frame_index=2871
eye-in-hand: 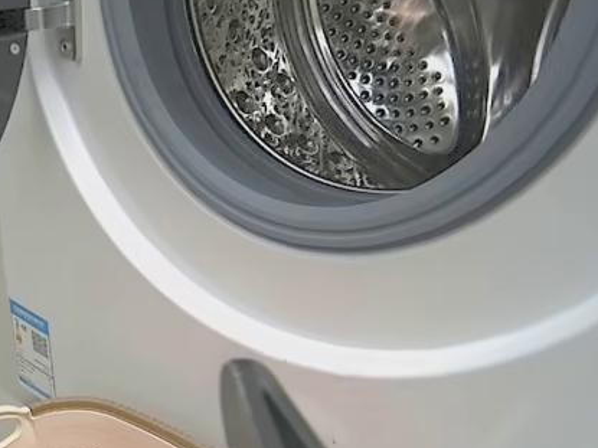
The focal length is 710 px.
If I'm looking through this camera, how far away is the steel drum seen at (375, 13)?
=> 32.0 inches
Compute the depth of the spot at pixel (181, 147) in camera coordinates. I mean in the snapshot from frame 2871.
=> 20.1 inches
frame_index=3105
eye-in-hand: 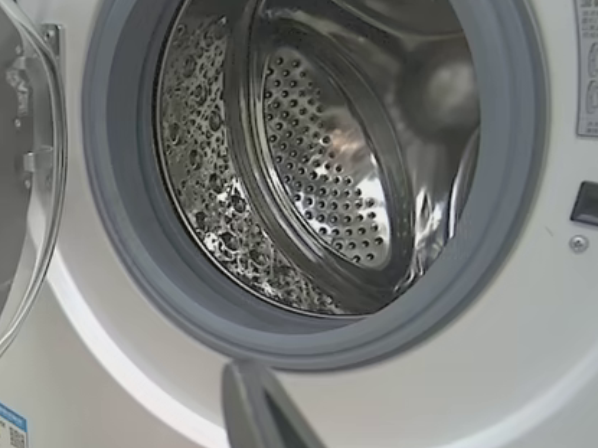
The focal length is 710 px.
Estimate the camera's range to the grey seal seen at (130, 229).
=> 22.2 inches
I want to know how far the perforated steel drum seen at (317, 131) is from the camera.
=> 34.6 inches
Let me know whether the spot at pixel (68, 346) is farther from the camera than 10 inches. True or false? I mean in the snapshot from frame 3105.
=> true
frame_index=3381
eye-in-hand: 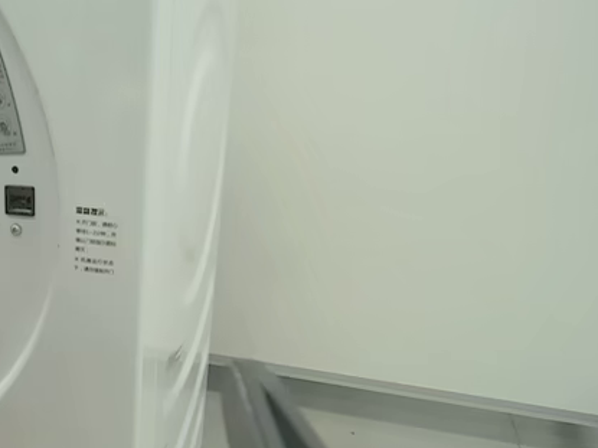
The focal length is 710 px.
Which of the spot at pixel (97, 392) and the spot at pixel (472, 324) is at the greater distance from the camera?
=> the spot at pixel (472, 324)
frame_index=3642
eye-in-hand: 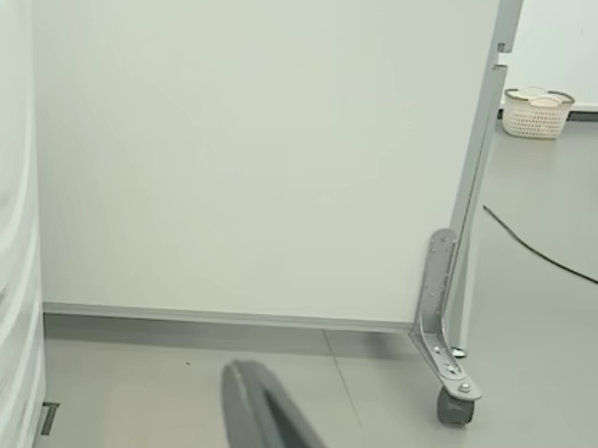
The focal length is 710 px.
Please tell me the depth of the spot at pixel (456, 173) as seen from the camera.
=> 42.9 inches
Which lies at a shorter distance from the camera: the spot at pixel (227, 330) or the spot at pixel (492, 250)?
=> the spot at pixel (227, 330)
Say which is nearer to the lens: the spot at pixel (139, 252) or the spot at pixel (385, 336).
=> the spot at pixel (139, 252)
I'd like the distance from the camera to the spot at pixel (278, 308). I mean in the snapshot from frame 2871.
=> 19.6 inches
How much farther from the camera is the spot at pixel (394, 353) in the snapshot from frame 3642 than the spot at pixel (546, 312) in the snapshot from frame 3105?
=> 32.2 inches
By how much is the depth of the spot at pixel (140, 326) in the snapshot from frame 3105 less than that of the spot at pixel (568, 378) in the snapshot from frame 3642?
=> 26.6 inches
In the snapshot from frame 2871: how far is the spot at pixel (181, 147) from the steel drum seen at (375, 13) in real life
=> 14.4 inches
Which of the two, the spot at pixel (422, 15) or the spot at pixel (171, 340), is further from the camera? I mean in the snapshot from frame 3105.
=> the spot at pixel (422, 15)
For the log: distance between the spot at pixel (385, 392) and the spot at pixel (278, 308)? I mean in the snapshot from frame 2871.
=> 3.6 inches
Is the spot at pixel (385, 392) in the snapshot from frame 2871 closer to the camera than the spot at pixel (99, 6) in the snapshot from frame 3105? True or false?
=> true
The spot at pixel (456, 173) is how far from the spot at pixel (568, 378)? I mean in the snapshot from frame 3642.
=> 15.8 inches
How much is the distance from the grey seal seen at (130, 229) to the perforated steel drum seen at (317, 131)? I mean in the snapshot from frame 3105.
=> 14.2 inches
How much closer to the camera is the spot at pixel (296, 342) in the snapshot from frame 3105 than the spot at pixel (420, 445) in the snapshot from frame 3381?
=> 24.5 inches
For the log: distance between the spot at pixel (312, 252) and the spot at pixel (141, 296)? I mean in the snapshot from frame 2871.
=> 5.7 inches
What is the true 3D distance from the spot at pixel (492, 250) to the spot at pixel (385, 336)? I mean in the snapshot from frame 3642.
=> 22.0 inches
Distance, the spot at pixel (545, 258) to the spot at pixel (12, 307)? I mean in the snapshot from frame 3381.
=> 30.0 inches
